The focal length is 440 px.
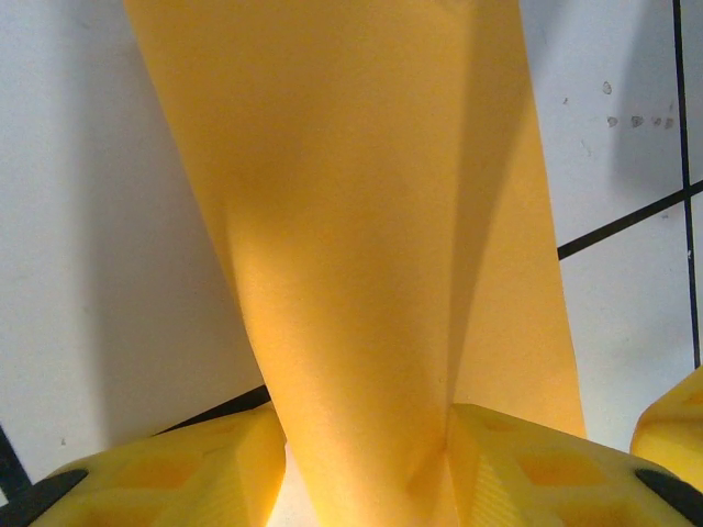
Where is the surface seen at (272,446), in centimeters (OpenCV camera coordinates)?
(-1.7, 3.9, 9.4)

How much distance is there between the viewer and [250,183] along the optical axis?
0.259 feet

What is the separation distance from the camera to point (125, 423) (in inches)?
3.10

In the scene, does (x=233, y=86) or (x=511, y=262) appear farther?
(x=511, y=262)

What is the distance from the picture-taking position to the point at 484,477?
70 mm

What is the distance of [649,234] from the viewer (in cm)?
14.3

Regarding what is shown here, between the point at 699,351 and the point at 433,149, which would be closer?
the point at 433,149

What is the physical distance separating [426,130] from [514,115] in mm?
29

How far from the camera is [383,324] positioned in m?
0.09

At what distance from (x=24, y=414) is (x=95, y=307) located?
0.02 m

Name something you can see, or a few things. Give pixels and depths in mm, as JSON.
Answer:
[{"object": "sheet", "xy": [363, 220], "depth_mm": 89}]

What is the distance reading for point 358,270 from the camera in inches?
3.53

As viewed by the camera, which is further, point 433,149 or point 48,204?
point 433,149

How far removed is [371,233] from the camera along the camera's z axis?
0.09m

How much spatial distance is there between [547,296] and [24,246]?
121mm

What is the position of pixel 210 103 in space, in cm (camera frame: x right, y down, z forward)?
(-2.4, -2.8, 7.5)

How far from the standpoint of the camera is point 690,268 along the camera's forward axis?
6.16 inches

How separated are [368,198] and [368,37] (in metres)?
0.03
